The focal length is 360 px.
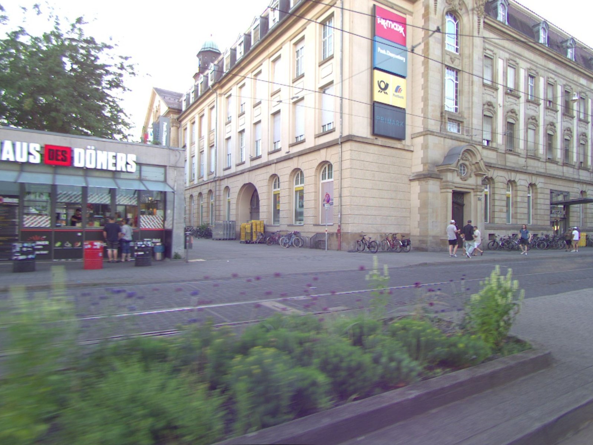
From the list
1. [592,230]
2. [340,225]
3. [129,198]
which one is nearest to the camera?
[129,198]

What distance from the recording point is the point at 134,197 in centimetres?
1487

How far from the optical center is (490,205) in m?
30.3

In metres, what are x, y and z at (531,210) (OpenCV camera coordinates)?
(21.04, -1.07, 34.11)

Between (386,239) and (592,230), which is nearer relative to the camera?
(386,239)

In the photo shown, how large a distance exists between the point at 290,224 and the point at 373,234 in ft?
22.4

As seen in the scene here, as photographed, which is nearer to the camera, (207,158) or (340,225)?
(340,225)

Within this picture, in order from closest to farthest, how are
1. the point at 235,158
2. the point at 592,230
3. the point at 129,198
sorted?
1. the point at 129,198
2. the point at 235,158
3. the point at 592,230

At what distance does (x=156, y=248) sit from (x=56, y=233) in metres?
3.64

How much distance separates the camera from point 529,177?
110 ft

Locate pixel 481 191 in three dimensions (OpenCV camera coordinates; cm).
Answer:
(1379, -223, 2816)

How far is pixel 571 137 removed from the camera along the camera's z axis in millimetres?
38435

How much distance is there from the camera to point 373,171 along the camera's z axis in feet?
78.6

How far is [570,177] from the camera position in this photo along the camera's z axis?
125 ft

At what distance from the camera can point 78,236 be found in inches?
539

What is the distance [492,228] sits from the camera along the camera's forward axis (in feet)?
97.6

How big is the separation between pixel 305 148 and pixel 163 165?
1294 centimetres

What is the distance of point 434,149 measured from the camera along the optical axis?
25.4 metres

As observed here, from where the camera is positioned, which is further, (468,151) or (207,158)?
(207,158)

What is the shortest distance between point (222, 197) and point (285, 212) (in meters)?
13.6

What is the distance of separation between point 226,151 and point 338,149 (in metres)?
19.9

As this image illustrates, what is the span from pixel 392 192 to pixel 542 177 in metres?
18.9

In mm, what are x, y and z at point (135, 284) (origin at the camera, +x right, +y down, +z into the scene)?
(-3741, 1389, 8275)
